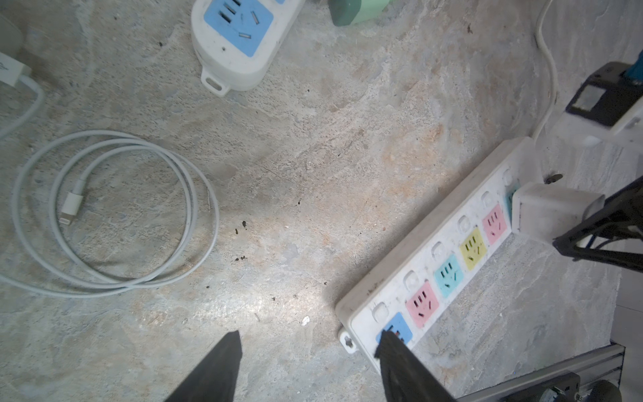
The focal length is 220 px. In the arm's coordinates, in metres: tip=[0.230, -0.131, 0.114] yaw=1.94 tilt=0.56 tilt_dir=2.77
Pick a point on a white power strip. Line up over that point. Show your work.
White power strip: at (407, 290)
Where the gripper would land: (265, 266)
Error right in the image: about 0.131 m
Error up in the image: about -0.031 m
Image right, in the arm's axes = (cos(yaw), sin(yaw)) = (cos(1.94), sin(1.94)) = (-0.361, 0.933)
Image up, in the arm's axes = (-sin(yaw), cos(yaw)) = (-0.933, -0.361)
Move = error right * image right + error up * image up = 0.131 * (-0.361, 0.933) + (-0.031) * (-0.933, -0.361) = (-0.018, 0.133) m
Target = tip + move = (0.230, -0.131) + (-0.018, 0.133) = (0.212, 0.002) m
Length of the move = sqrt((-0.018)^2 + 0.133^2) = 0.134 m
Already lined up (within 0.02 m)? 0.134 >= 0.02, so no
